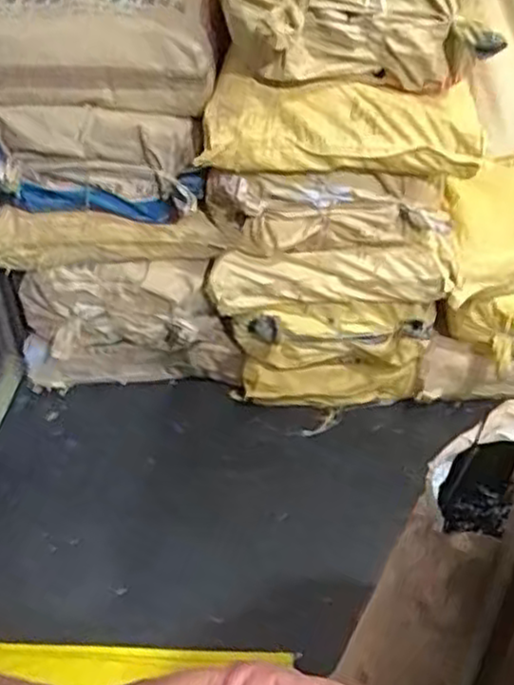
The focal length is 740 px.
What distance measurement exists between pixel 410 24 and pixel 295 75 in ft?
0.607

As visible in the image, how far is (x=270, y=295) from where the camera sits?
143.4 cm

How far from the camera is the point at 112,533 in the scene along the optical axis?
53.21 inches

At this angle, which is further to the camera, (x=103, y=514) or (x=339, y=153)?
(x=103, y=514)

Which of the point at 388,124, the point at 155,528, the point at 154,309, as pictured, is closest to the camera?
the point at 388,124

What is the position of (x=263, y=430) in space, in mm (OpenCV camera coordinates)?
(15, 186, 1543)

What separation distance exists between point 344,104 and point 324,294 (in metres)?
0.379

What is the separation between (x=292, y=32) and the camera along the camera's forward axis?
1.041m

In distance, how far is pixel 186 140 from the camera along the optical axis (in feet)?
4.279

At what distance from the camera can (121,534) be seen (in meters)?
1.353

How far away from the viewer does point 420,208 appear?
130.8cm

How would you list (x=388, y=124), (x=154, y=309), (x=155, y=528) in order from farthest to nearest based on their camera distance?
1. (x=154, y=309)
2. (x=155, y=528)
3. (x=388, y=124)

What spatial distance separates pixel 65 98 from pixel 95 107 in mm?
49

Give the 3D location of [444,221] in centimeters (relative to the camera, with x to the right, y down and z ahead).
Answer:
(33.9, -21.7, 132.0)

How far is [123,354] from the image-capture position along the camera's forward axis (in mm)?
1583

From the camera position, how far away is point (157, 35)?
46.49 inches

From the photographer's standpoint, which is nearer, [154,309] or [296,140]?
[296,140]

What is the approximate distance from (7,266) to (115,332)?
243mm

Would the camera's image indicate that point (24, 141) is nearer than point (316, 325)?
Yes

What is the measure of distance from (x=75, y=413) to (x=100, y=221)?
0.434m

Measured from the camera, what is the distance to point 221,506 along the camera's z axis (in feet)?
4.592

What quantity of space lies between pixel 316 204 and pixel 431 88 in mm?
270

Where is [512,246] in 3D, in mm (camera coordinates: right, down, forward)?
(485, -182, 1378)
